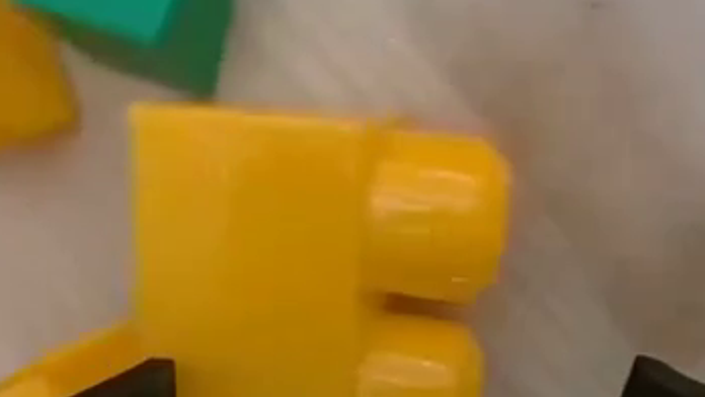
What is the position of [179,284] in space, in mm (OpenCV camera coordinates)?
(-29, 14, 107)

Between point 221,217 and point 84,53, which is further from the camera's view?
point 84,53

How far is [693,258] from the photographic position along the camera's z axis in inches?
4.49

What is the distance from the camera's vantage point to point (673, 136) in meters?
0.11

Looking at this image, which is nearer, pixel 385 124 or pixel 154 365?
pixel 154 365

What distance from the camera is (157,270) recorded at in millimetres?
108

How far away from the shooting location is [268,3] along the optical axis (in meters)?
0.12

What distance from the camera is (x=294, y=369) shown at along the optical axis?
0.10m

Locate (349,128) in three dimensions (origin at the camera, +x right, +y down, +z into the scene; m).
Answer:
(-0.001, -0.010, 0.098)

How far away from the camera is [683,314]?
116mm

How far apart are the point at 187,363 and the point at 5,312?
0.07 meters

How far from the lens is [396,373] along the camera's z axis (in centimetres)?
10.3

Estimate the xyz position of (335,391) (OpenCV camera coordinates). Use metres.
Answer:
(-0.003, 0.031, 0.104)

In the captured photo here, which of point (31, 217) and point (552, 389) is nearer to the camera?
point (552, 389)

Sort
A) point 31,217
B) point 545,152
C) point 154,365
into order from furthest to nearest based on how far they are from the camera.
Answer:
point 31,217
point 545,152
point 154,365

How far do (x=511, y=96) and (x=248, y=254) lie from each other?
0.175 feet

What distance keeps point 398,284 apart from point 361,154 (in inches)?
0.86

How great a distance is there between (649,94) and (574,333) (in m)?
0.04

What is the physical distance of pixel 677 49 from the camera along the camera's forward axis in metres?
0.11

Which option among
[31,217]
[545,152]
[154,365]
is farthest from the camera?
[31,217]

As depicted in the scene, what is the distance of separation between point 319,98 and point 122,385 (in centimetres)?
6.4

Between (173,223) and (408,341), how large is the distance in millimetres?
43

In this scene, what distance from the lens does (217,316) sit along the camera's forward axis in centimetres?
10.6
